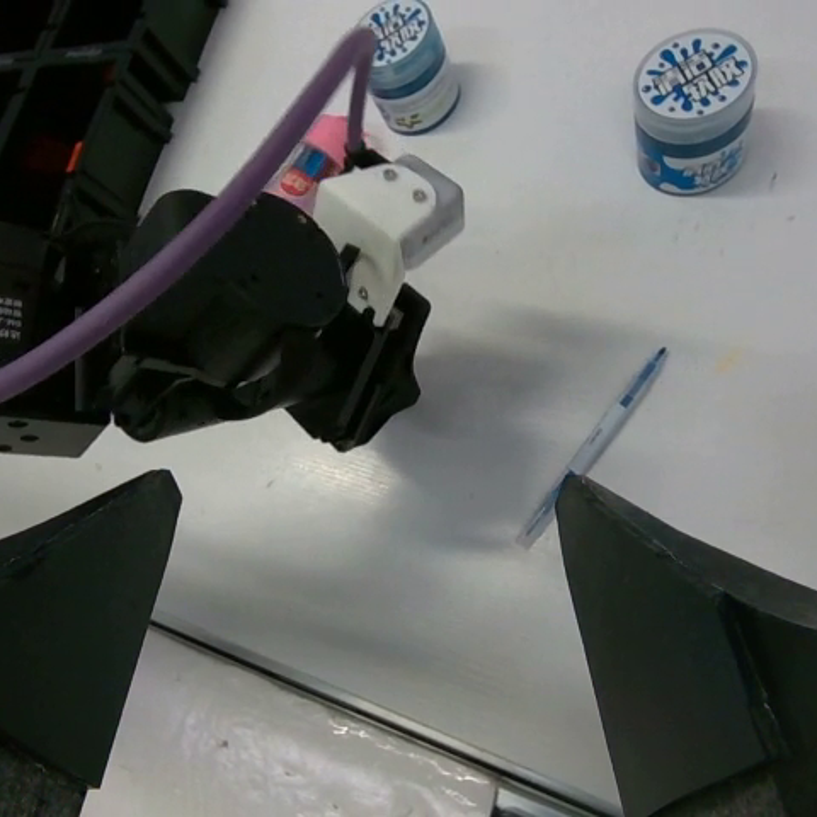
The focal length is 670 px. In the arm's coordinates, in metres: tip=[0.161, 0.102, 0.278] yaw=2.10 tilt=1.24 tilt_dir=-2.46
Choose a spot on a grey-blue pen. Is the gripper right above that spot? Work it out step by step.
Grey-blue pen: at (596, 443)
Going straight down, the gripper lands at: (562, 582)
Gap right in the image ≈ 0.026 m
Gap up in the image ≈ 0.079 m
Image right, in the arm's axes = (cos(yaw), sin(yaw)) = (cos(2.10), sin(2.10)) = (-0.505, 0.863)
Image up, in the arm's axes = (-sin(yaw), cos(yaw)) = (-0.863, -0.505)
Move = gap right × image right + gap up × image up = 0.026 × (-0.505, 0.863) + 0.079 × (-0.863, -0.505) = (-0.081, -0.017) m
New position = tip + move = (0.161, 0.102) + (-0.081, -0.017) = (0.080, 0.085) m
Length of the move = √((-0.081)² + (-0.017)²) = 0.083 m
Lined up (within 0.02 m)? 0.083 ≥ 0.02, so no
